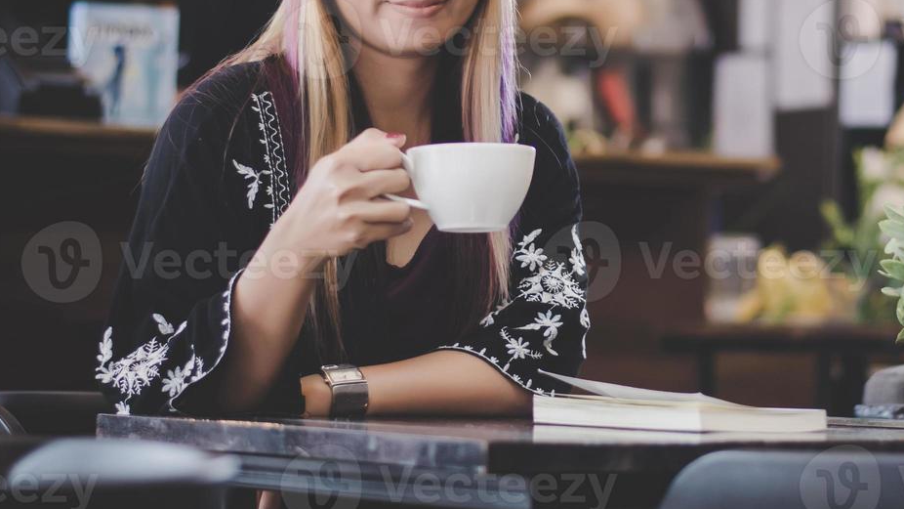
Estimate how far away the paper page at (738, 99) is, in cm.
842.1
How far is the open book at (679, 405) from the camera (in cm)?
264.9
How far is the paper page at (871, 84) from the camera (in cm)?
784.4
